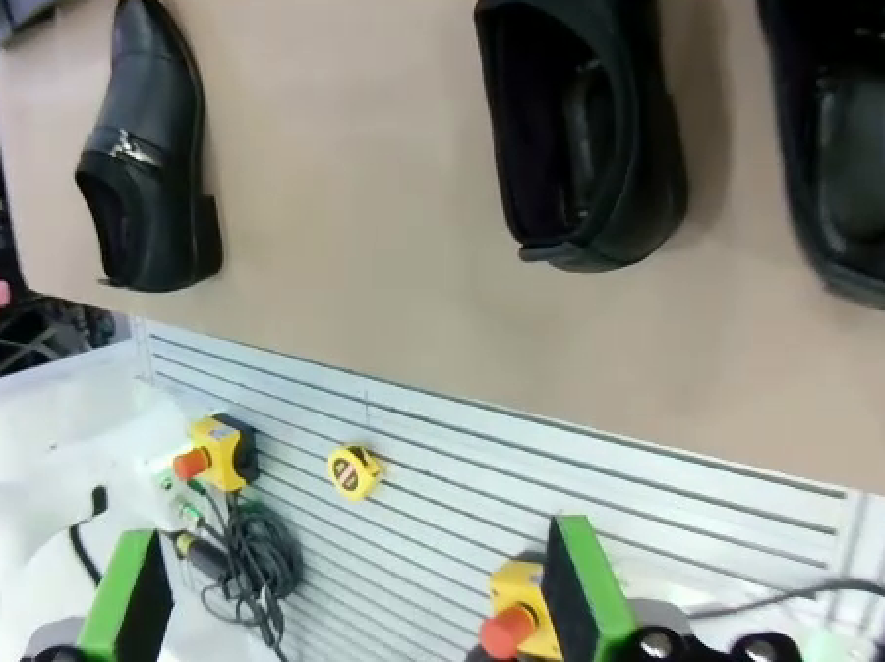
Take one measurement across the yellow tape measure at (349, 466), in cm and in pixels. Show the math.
Physical span ≈ 6.2 cm
Edges: (334, 451), (373, 490)
Span in the image = √((373 - 334)² + (490 - 451)²) = 55 px
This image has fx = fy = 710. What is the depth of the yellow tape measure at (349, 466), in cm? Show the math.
Depth = focal length · physical span / span in the image = 710 · 6.2 / 55 = 80.0 cm
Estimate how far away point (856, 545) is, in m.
0.397
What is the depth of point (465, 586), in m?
0.714
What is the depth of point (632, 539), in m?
0.545
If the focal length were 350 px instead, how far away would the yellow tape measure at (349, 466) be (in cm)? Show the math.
Depth = focal length · physical span / span in the image = 350 · 6.2 / 55 = 39.5 cm
